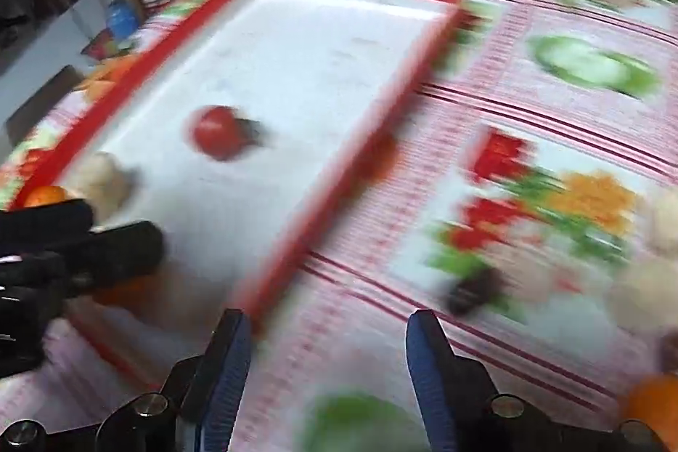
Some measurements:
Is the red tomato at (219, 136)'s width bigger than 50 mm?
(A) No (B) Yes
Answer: (A)
